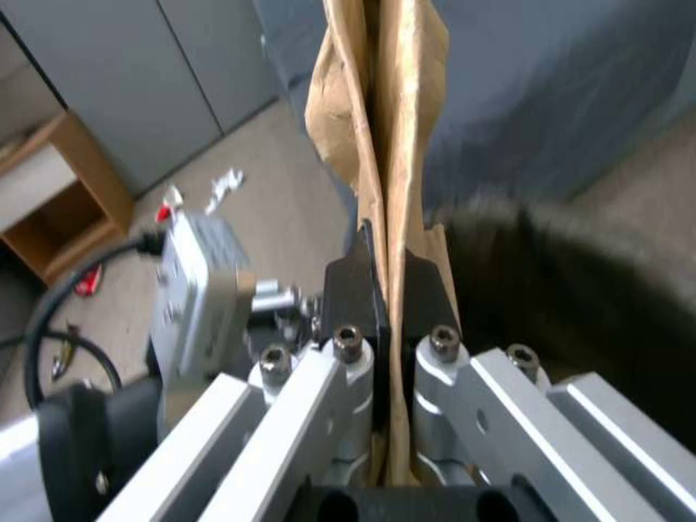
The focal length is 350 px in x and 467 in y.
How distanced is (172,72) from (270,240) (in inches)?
38.06

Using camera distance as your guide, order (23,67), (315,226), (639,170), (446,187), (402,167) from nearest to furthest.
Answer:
(402,167) < (446,187) < (639,170) < (315,226) < (23,67)

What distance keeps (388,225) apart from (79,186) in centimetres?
192.1

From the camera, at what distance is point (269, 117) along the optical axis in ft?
6.23

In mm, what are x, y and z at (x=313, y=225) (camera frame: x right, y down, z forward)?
(-116, -92, 1144)

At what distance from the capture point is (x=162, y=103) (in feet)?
5.62

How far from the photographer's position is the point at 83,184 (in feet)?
5.09

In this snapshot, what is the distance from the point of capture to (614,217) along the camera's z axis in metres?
0.69

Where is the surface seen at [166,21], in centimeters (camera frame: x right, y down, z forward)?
(-82.9, -82.1, 159.0)

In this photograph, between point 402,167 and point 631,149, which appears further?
point 631,149

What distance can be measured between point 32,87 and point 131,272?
0.73 meters

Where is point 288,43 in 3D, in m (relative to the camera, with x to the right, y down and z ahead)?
(-0.225, -0.603, 1.291)

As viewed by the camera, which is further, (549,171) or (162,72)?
(162,72)

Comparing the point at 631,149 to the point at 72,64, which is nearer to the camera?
the point at 631,149

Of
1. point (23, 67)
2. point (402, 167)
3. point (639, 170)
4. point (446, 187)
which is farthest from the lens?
point (23, 67)

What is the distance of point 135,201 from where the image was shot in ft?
5.99

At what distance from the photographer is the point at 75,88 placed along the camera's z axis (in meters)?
1.58

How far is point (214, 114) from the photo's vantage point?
5.923ft

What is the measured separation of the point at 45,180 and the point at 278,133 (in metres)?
0.96

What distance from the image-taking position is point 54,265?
62.33 inches

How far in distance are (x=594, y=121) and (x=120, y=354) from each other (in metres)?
1.42

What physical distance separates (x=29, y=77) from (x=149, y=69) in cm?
47.1

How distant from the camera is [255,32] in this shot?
5.623 ft
